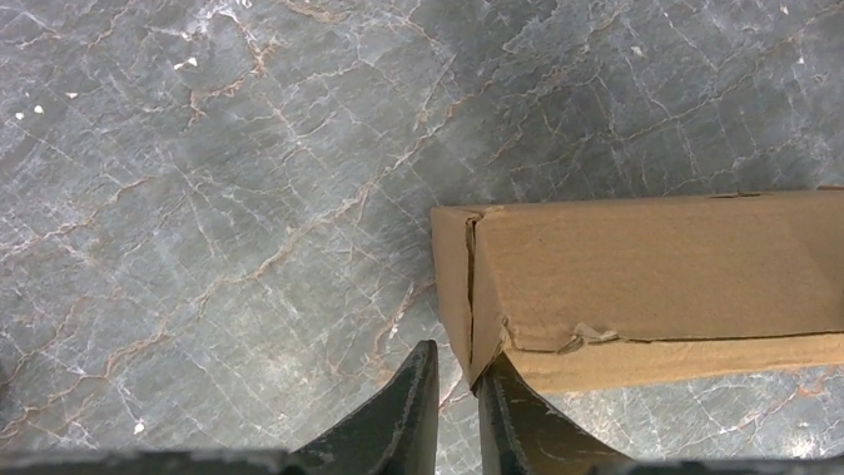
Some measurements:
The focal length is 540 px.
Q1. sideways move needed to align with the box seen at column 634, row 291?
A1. right 0.041 metres

